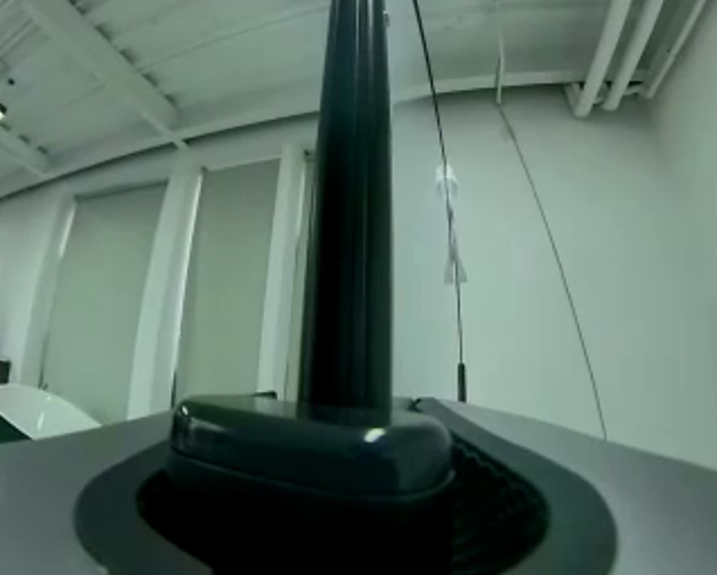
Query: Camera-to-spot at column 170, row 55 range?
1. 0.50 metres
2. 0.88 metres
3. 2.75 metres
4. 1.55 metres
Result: 4. 1.55 metres
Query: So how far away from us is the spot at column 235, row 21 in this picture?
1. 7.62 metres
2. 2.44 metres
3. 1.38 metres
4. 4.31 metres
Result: 3. 1.38 metres
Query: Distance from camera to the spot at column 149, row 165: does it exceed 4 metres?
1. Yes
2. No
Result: 2. No
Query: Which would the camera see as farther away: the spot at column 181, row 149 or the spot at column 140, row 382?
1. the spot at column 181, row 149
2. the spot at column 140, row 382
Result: 1. the spot at column 181, row 149
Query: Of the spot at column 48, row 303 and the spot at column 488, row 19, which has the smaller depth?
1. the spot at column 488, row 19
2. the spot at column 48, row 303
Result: 1. the spot at column 488, row 19
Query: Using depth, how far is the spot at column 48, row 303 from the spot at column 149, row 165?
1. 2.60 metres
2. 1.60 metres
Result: 2. 1.60 metres
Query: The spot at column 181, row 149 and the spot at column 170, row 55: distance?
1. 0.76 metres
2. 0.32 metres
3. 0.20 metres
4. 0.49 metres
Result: 1. 0.76 metres
